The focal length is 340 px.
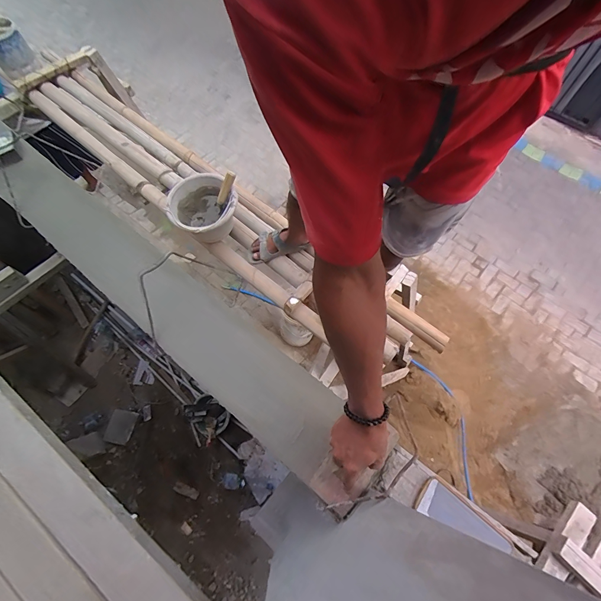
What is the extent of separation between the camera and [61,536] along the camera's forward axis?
0.79 meters

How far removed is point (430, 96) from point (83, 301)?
258.5 centimetres

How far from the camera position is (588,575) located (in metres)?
0.83

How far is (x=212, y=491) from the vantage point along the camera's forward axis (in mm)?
1956

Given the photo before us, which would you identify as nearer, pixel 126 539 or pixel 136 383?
pixel 126 539

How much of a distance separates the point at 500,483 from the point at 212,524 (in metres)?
1.81

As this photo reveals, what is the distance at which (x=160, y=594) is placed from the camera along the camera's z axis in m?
0.76

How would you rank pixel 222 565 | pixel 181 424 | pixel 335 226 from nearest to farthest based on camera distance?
pixel 335 226, pixel 222 565, pixel 181 424

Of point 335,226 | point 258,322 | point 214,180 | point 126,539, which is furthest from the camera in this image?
point 258,322

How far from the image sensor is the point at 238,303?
8.587 ft

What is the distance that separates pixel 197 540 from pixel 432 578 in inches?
79.61

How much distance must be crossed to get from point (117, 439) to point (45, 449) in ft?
4.16

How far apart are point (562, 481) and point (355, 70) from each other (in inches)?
112.33

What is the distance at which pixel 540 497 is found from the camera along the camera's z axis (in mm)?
2119

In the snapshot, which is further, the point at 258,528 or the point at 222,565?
the point at 222,565

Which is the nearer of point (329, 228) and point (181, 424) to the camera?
point (329, 228)

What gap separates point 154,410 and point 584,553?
2.06m

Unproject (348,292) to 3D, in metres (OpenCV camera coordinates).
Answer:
(0.052, -0.009, 0.365)

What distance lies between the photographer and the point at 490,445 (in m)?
2.32

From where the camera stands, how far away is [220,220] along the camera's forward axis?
3.649ft

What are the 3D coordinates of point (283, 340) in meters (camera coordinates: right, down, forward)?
(-0.127, 0.291, 2.468)

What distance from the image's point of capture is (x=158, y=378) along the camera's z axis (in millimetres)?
2190

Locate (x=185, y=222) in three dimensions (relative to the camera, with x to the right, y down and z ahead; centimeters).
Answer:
(-40.6, -27.7, 119.7)
